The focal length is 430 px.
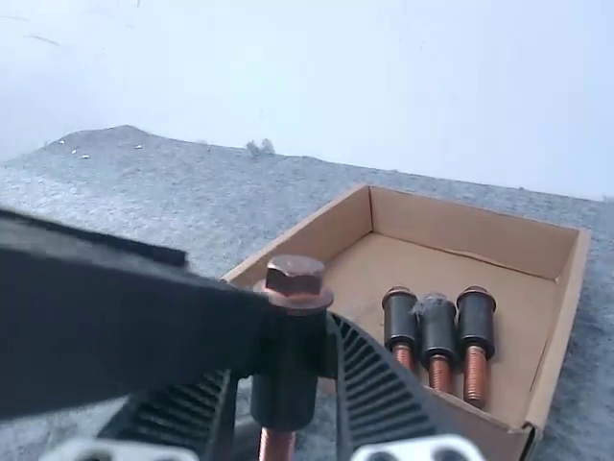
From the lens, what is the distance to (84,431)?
0.633ft

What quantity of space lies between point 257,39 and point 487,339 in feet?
1.26

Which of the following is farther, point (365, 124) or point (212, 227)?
point (365, 124)

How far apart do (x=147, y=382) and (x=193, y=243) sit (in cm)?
27.1

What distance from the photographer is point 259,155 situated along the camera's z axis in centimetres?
51.8

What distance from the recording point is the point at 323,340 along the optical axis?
0.11 metres

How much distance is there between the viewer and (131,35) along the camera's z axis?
1.784 feet

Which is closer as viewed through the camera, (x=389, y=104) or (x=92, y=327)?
(x=92, y=327)

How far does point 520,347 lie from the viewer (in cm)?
22.3

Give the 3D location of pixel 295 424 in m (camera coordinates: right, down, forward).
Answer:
(-0.005, 0.051, 0.114)

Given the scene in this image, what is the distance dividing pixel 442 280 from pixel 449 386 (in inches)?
3.49

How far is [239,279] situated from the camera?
0.727 feet

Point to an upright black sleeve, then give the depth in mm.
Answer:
(286, 375), 110 mm

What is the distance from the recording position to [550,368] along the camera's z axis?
0.536 ft

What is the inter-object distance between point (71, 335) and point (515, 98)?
38.5 centimetres

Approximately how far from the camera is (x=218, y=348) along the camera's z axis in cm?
9.2

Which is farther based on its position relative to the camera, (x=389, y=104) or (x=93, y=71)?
(x=93, y=71)

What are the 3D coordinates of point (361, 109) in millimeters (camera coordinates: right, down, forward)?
(45, -122, 436)

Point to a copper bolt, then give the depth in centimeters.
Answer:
(294, 277), 10.6 centimeters
